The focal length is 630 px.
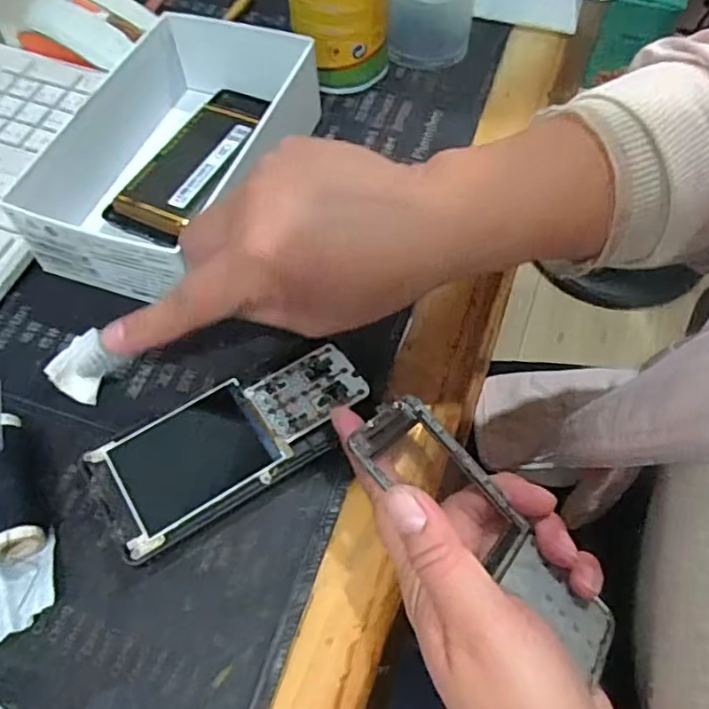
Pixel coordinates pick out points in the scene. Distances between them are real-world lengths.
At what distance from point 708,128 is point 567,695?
24.3 cm

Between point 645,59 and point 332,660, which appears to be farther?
point 645,59

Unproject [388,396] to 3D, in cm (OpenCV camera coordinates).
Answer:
(1.7, 2.1, 31.4)

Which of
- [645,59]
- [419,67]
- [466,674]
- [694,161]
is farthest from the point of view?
[419,67]

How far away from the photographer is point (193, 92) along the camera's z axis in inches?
16.87

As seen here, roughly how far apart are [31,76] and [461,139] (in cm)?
28.5

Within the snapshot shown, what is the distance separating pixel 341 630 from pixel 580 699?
0.10 meters

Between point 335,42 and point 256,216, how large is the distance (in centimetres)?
21.9

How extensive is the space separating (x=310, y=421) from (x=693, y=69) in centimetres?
24.3

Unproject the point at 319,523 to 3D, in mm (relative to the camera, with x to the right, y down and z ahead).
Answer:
(-16, 75, 277)

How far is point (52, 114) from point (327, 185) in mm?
241

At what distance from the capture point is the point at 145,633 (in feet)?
0.83

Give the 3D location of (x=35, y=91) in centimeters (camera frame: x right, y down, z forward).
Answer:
(-20.4, -16.8, 40.1)

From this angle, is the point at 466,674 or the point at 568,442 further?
the point at 568,442

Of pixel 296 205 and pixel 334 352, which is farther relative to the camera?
pixel 334 352

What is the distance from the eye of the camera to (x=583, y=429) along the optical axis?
325 millimetres

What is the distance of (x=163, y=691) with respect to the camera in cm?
24.2

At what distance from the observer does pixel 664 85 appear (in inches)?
11.74

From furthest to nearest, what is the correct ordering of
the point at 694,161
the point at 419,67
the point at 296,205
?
the point at 419,67
the point at 694,161
the point at 296,205

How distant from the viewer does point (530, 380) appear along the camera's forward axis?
1.772ft

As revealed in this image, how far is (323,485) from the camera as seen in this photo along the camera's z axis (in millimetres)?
286

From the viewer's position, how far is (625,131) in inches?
11.10

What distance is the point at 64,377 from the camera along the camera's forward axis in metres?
0.30
